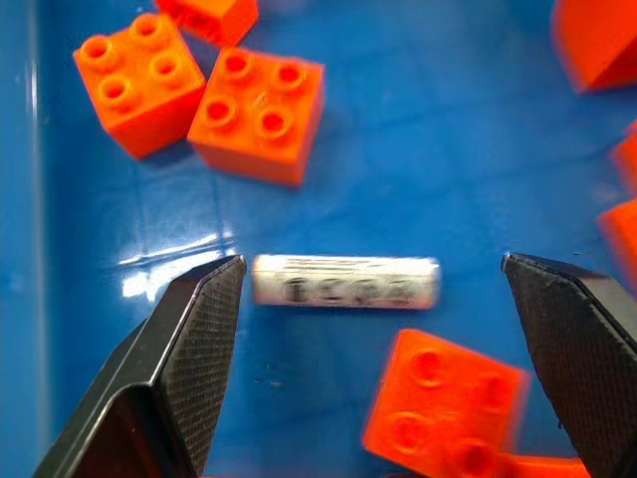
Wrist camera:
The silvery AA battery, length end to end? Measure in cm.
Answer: 5.0cm
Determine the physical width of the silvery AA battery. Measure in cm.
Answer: 1.3cm
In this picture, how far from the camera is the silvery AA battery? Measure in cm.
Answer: 10.4cm
